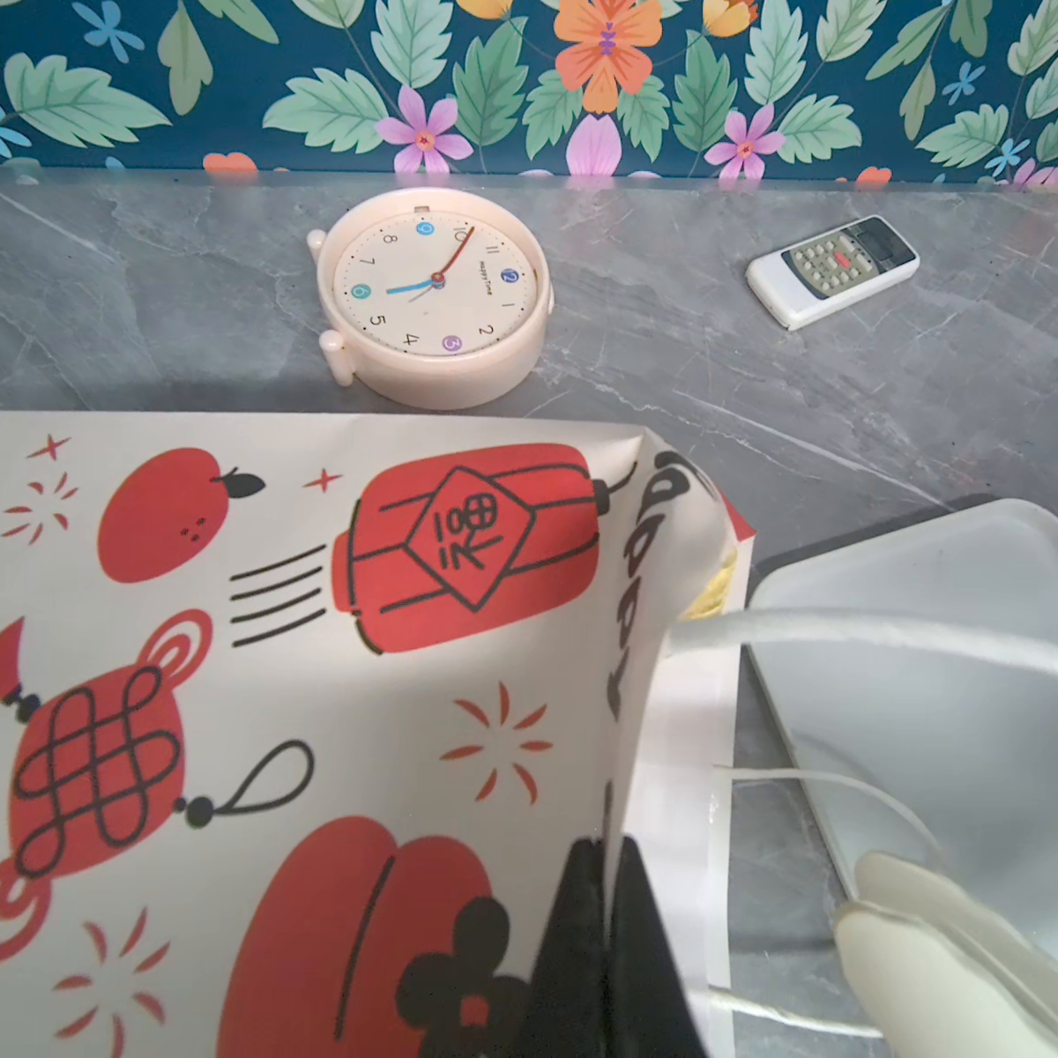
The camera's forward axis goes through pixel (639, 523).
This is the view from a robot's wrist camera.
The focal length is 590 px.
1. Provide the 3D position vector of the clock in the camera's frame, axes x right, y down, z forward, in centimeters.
(-10.3, -14.5, 33.4)
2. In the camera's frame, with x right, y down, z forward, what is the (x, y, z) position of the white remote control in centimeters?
(16.0, -17.5, 41.0)
